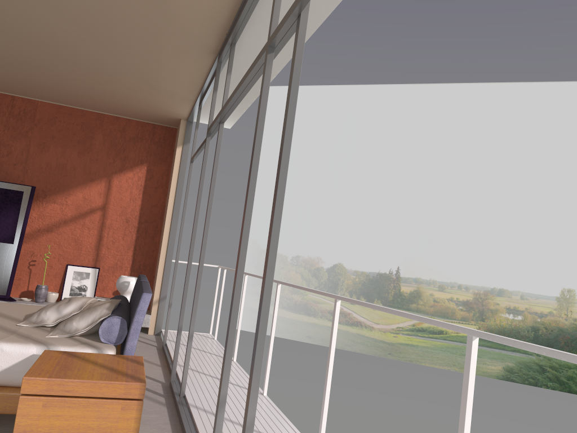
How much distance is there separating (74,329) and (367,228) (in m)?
20.7

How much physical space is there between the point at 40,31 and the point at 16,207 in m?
2.90

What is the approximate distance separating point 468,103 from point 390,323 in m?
10.5

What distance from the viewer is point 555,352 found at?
61.4 inches

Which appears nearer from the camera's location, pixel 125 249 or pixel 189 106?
pixel 189 106

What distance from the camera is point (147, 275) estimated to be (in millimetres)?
7686

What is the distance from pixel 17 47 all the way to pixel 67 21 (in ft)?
3.99

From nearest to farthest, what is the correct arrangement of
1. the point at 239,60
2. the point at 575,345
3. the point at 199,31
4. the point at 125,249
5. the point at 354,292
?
the point at 199,31, the point at 239,60, the point at 125,249, the point at 575,345, the point at 354,292

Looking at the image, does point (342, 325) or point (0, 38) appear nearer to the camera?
point (0, 38)

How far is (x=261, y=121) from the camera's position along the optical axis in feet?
8.63

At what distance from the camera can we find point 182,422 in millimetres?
3498

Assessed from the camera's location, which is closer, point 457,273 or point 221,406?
point 221,406

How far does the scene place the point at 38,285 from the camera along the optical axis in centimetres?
688

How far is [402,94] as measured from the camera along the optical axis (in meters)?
23.7

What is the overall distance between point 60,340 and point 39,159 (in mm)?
4937

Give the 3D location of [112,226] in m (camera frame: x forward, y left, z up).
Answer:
(7.57, 2.66, -0.16)

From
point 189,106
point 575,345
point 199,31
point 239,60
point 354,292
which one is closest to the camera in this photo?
point 199,31

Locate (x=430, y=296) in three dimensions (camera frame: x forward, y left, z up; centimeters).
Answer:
(2194, -625, -350)

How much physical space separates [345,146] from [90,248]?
18.3m

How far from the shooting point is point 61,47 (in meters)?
5.18

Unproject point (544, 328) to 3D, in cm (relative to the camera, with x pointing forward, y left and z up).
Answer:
(2016, -1031, -454)

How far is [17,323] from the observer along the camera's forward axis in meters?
3.61

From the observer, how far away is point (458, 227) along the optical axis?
2190 cm
